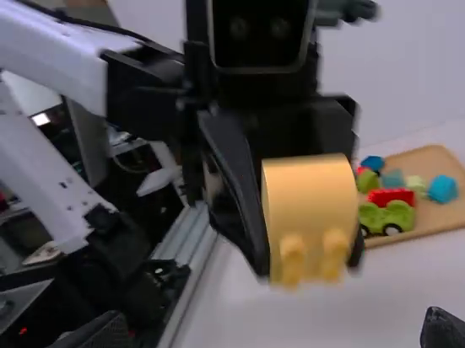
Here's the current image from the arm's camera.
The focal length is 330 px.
**Question:** Would you say the paler yellow block at 310,194 is left or right of the gripper?
**Answer:** right

**Question:** Would you say the car at 392,219 is left or right of the gripper?
**Answer:** right

**Question:** Estimate how much forward motion is left before the fingertips draw even with the paler yellow block at 310,194. Answer in millimetres.
**Answer:** 35

**Question:** Give the along-axis distance from the fingertip plane to the car at 392,219. Answer in millimetres.
**Answer:** 358

**Question:** gripper cam: up or down to line up with the paler yellow block at 310,194?
**Answer:** up

